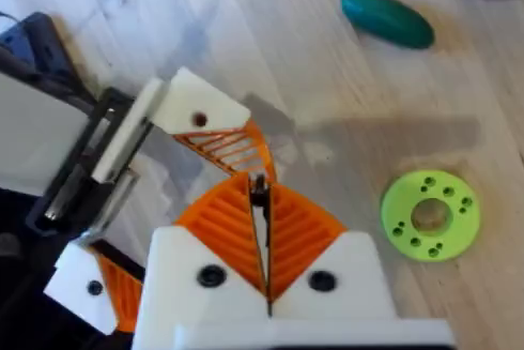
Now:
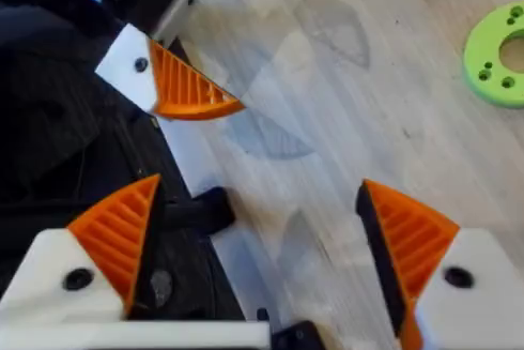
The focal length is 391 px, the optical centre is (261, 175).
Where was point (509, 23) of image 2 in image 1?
[422, 190]
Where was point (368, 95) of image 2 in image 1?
hidden
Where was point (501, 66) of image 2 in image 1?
[411, 227]
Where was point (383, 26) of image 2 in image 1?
[315, 160]
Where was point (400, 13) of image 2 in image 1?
[331, 151]
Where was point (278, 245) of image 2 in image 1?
hidden
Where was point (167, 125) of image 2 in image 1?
hidden
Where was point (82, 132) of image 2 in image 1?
out of view
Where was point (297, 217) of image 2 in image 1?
hidden
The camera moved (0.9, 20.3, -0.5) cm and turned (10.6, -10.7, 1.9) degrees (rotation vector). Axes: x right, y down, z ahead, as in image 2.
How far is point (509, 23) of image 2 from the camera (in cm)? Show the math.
In image 1: (422, 190)
Lens distortion: small
With the camera's turn undone = (422, 190) rotated by (-10.6, 10.7, -1.9) degrees = (523, 262)
Parallax in y = 262 - 23 = 239 px
Pixels from centre = 262 - 175 = 87 px
Depth = (focal length * move down - pixels from centre * move ahead) / parallax = (391 * 20.3 - 87 * (-0.5)) / 239 = (7937.3 - (-43.5)) / 239 = 7980.8 / 239 = 33.4 cm
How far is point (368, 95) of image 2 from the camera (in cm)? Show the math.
In image 1: hidden, so can't triangulate
Depth by eye ≈ 39.0 cm
